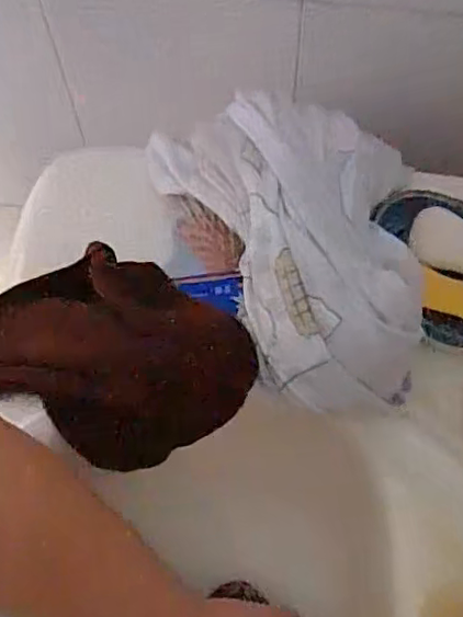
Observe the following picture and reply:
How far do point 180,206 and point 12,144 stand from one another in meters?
0.354

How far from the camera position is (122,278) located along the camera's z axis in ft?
1.363

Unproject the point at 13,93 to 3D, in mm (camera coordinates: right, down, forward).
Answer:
(-213, -209, 679)

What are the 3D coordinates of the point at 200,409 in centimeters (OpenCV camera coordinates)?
(-1.9, 6.2, 40.7)

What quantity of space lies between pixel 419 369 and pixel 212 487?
0.547 feet

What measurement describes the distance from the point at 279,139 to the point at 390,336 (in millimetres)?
142

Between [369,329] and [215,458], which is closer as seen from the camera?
[369,329]

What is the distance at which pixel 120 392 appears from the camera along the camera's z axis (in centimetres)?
40.6

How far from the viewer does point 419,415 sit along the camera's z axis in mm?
400

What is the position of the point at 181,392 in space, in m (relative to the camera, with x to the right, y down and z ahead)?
(-0.030, 0.052, 0.406)

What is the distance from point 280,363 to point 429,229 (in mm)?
144

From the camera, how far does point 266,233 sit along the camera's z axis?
386 mm

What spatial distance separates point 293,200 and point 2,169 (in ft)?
1.590

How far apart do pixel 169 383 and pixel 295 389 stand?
77mm

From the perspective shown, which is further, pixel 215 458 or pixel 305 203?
pixel 215 458

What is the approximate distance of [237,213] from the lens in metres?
0.410

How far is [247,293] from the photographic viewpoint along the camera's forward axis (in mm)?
398

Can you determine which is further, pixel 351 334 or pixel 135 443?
pixel 135 443

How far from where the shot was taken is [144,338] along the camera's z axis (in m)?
0.403

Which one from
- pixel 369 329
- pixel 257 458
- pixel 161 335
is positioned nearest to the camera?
pixel 369 329

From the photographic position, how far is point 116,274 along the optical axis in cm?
41.7

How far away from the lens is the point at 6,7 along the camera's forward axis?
58.2 cm

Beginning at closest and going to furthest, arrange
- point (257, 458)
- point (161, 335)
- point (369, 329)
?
point (369, 329), point (161, 335), point (257, 458)
